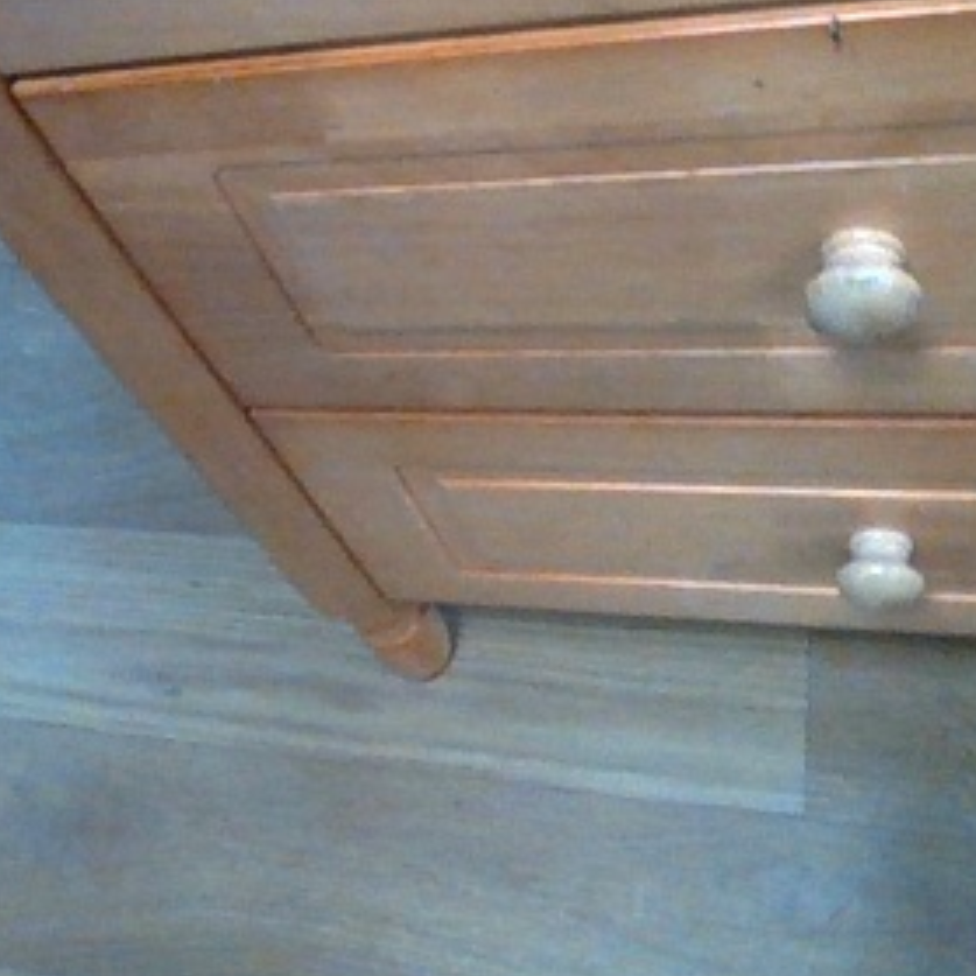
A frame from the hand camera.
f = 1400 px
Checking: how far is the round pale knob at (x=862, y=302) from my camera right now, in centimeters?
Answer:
Approximately 29.9 centimeters.
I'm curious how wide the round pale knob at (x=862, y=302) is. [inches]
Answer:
Approximately 0.9 inches.
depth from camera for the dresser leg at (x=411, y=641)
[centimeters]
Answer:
Approximately 61.7 centimeters.
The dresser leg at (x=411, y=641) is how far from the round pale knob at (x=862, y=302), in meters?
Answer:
Approximately 0.361 meters.
